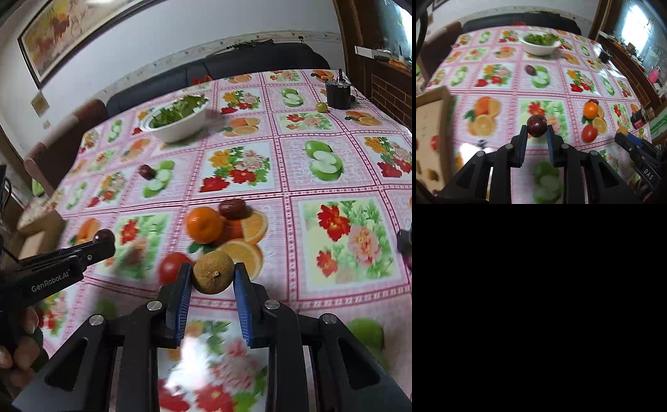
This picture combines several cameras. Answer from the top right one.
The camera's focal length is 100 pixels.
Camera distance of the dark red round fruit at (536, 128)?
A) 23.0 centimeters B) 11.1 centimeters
B) 11.1 centimeters
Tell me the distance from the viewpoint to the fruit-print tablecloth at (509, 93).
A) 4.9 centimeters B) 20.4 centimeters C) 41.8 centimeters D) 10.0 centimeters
B) 20.4 centimeters
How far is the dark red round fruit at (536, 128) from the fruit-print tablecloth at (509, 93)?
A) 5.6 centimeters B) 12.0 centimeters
B) 12.0 centimeters
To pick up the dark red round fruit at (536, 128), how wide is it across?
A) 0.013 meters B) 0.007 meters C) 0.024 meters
C) 0.024 meters
